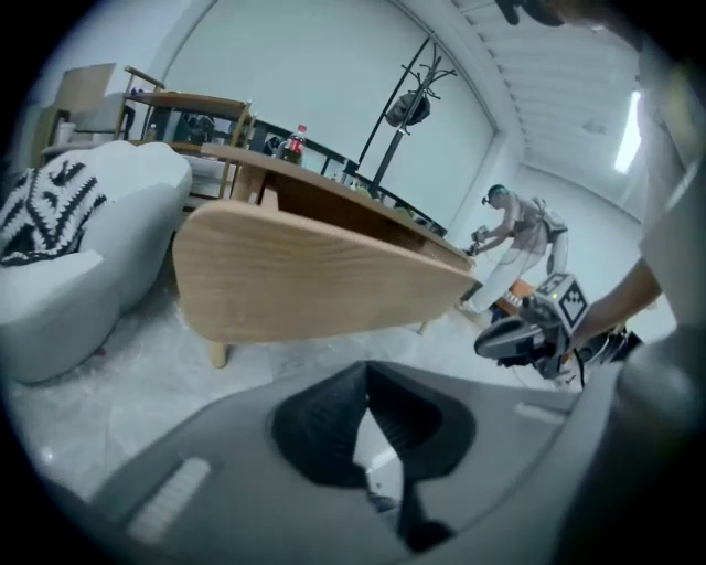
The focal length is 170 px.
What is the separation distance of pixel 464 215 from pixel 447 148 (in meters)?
0.99

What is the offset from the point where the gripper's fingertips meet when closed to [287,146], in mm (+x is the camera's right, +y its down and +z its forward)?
(-233, -463, 298)

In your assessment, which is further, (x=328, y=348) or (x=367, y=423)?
(x=328, y=348)

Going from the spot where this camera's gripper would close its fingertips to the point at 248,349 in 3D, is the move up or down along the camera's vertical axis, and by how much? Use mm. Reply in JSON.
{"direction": "down", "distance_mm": 126}

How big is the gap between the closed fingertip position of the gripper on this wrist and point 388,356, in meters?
0.54

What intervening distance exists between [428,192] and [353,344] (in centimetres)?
189.5

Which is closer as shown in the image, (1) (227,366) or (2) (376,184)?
(1) (227,366)

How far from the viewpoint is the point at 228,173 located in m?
0.70

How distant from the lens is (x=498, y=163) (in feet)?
5.68

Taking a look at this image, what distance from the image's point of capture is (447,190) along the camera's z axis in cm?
184.3

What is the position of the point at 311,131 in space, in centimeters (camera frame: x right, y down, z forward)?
(-35.9, -108.2, 95.9)

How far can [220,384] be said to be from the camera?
0.838ft

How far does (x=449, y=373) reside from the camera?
629mm

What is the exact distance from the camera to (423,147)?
53.98 inches

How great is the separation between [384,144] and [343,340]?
1.58 metres

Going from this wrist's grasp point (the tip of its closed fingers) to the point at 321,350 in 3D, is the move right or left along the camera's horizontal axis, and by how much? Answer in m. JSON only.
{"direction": "left", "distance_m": 0.127}

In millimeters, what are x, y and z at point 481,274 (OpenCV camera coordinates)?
(2222, -95, 2684)

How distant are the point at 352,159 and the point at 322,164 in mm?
608

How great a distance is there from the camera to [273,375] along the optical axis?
13.43 inches

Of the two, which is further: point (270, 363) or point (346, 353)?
point (346, 353)

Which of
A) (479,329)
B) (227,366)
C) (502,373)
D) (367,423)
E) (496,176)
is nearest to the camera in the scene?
(227,366)

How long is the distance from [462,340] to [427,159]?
1.75 m

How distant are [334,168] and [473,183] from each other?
197.7 cm

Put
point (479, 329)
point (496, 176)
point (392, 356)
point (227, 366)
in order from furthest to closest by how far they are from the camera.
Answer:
point (496, 176)
point (479, 329)
point (392, 356)
point (227, 366)

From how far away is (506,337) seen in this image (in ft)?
0.62

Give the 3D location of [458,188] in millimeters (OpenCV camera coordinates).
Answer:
(1323, -1240, 1911)

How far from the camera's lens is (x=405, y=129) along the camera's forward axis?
801 millimetres
